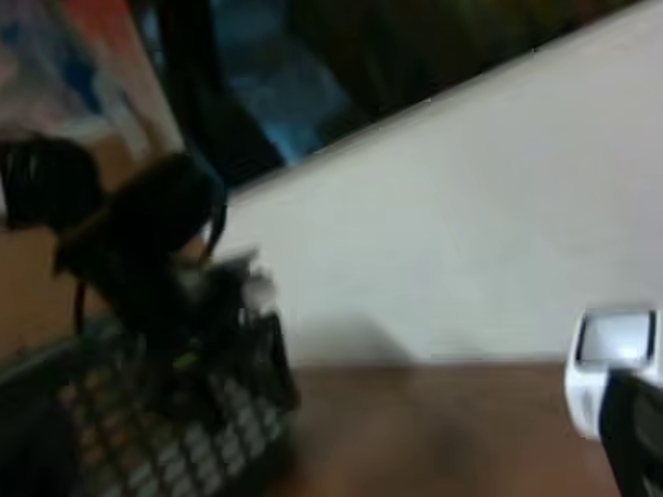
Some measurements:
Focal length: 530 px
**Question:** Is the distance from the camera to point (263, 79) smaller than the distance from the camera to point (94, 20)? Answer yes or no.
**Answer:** yes

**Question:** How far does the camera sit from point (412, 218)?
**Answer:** 770 mm

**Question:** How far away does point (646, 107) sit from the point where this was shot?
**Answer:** 528 mm

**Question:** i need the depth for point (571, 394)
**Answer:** 509 mm

